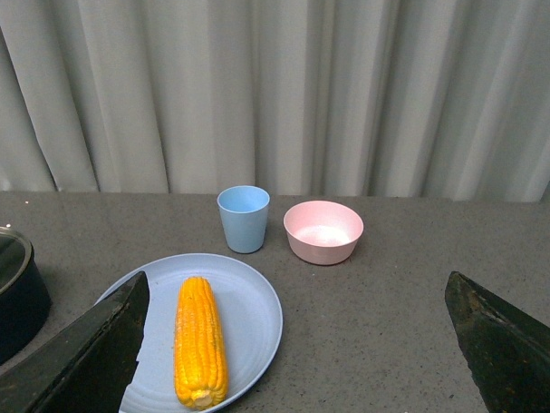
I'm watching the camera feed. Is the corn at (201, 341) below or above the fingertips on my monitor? below
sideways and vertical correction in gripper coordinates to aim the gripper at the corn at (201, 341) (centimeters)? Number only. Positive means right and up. -6.7, -23.2
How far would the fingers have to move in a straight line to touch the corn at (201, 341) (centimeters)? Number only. 29.2
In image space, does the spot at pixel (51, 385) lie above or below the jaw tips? below
